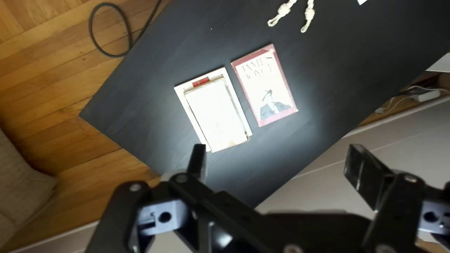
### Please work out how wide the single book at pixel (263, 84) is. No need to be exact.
The real width of the single book at pixel (263, 84) is roughly 11 cm.

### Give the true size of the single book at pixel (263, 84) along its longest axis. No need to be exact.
The estimated length of the single book at pixel (263, 84) is 18 cm.

